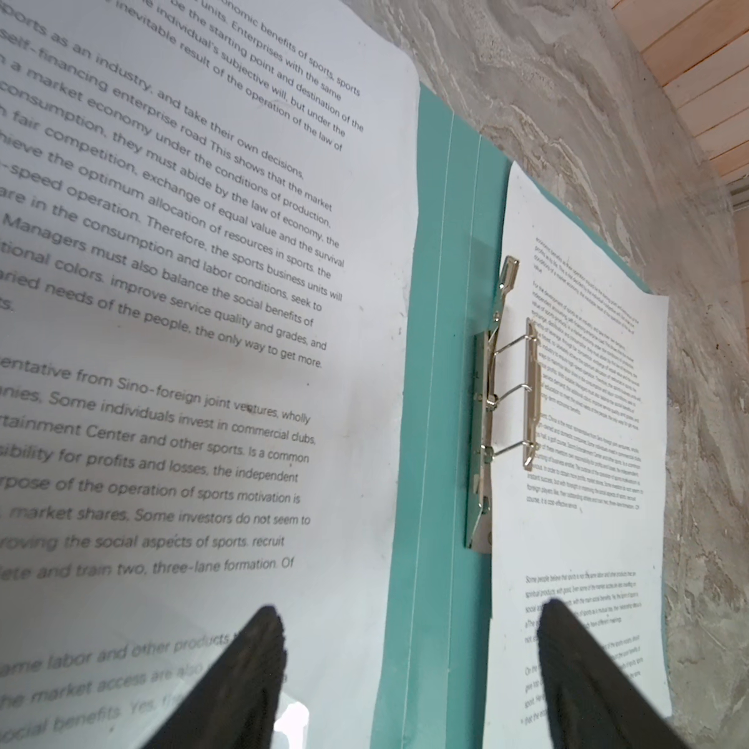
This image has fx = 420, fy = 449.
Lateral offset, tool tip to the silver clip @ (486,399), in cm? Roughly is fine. Right 4 centimetres.
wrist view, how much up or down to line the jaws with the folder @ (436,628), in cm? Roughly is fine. Down 7 centimetres.
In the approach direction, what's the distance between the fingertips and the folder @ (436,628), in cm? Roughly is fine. 5 centimetres.
